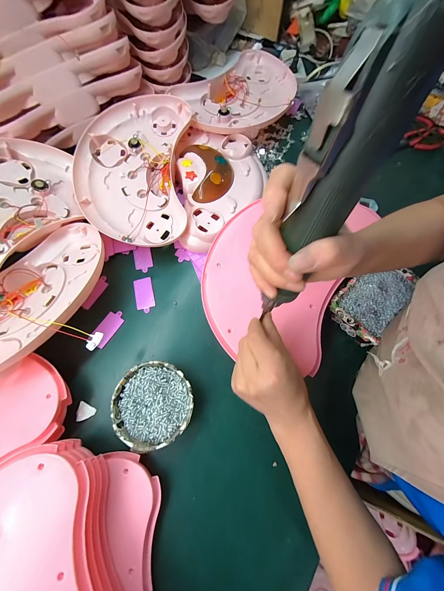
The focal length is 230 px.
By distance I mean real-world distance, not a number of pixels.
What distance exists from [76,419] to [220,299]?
29.1 cm

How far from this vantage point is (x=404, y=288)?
38.7cm

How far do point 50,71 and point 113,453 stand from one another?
682mm

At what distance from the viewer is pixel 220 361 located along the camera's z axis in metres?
0.399

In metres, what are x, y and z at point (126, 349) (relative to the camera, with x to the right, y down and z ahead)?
(-0.167, 0.094, 0.407)

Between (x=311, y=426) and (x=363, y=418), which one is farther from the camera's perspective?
(x=363, y=418)

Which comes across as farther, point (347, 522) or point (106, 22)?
point (106, 22)

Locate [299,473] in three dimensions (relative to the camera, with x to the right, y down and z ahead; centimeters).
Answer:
(8.4, 19.2, 25.2)

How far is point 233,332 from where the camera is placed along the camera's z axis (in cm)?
34.1

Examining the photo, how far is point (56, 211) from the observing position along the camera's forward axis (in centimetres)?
46.8

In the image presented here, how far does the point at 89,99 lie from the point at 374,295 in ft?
2.274

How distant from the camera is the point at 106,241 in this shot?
0.453 meters

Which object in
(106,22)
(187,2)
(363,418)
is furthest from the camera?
(187,2)

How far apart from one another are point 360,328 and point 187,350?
283mm

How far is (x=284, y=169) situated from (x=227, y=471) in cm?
39.7

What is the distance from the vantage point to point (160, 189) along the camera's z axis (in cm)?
48.6

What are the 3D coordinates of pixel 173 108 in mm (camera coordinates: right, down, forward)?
(-106, -412, 514)

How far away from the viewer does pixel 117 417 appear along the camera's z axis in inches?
13.24

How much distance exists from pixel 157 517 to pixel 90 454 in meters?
0.124

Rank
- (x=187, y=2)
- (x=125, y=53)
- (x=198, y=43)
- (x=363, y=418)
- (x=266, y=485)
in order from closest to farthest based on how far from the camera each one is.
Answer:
(x=363, y=418)
(x=266, y=485)
(x=125, y=53)
(x=187, y=2)
(x=198, y=43)

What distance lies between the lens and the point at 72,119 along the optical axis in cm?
50.7

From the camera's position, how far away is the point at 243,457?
1.154ft

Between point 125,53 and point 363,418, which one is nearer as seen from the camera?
point 363,418
